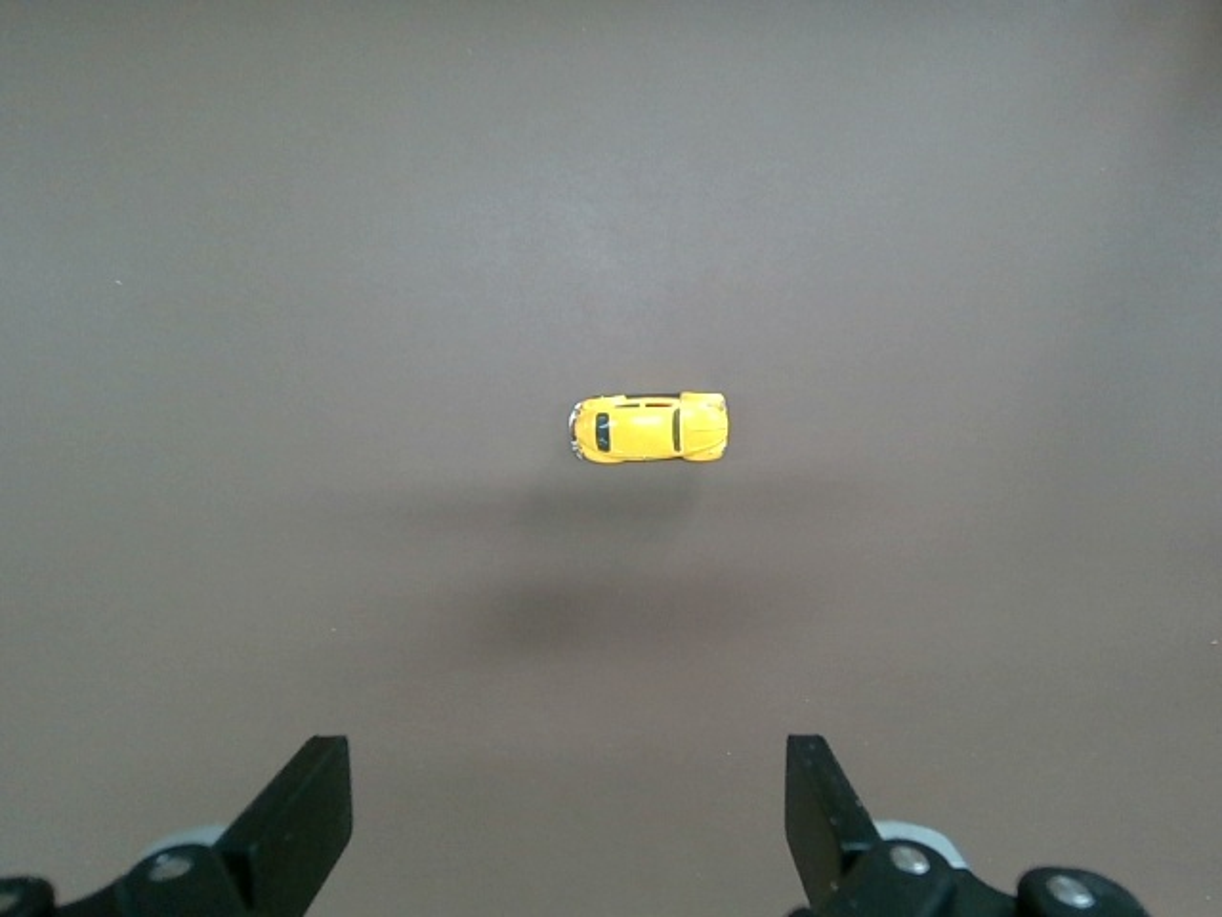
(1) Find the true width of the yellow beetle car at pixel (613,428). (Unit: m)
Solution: Around 0.044 meters, I'd say.
